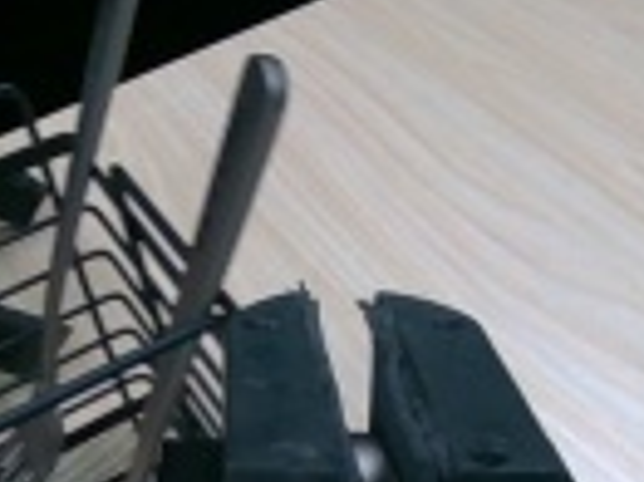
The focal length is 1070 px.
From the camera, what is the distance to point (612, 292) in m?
0.39

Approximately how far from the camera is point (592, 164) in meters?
0.44

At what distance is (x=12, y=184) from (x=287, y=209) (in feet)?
0.38

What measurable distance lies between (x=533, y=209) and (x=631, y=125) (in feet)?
0.22

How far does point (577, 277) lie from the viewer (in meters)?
0.39

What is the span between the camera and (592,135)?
0.46 metres

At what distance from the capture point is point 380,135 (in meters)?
0.47

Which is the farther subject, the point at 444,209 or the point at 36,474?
the point at 444,209

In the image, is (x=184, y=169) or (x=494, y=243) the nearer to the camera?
(x=494, y=243)

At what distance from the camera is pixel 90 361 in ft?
1.28

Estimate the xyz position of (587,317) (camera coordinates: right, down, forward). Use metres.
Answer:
(0.092, 0.027, 0.378)

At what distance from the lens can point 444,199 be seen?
1.429 feet

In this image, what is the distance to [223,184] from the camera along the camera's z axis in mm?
173

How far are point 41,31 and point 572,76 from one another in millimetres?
818

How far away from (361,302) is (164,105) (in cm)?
16.9

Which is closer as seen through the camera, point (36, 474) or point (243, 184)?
point (243, 184)

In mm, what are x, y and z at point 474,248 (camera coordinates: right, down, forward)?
(57, 3, 412)

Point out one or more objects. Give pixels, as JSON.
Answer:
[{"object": "fork", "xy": [56, 336]}]
